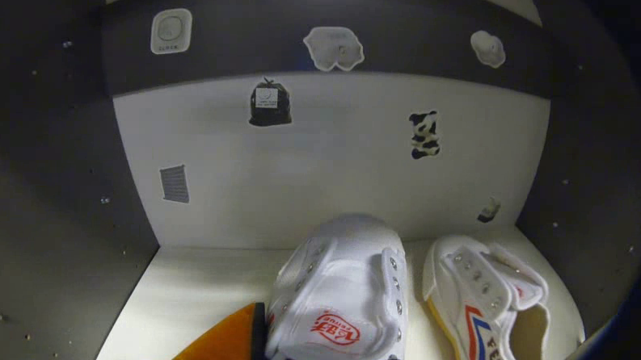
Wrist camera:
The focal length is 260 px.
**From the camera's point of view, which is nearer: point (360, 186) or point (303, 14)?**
point (303, 14)

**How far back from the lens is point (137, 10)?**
5.3 inches

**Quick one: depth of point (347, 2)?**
6.5 inches

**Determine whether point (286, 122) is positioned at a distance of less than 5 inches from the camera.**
no

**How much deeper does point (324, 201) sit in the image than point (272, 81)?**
2.3 inches

